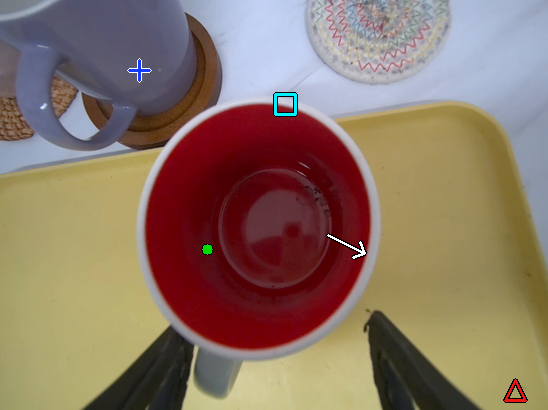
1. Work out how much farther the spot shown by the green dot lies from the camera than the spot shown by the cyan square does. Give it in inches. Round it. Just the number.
2
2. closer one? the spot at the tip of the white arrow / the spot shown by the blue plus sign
spot at the tip of the white arrow
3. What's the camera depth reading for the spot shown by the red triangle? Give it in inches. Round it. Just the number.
5
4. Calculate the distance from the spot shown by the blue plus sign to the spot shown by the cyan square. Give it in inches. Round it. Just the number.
4
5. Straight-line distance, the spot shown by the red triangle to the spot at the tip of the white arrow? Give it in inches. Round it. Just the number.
6
